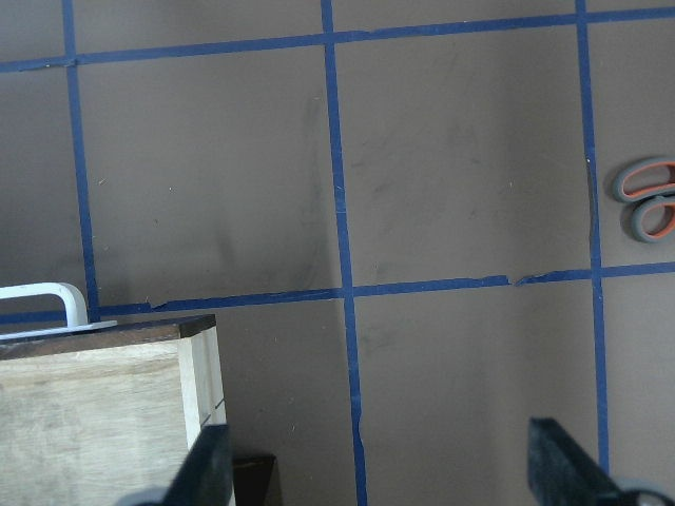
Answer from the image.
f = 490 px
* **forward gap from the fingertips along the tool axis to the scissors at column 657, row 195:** 31 centimeters
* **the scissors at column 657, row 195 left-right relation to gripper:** right
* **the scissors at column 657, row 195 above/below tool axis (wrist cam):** up by 8 centimeters
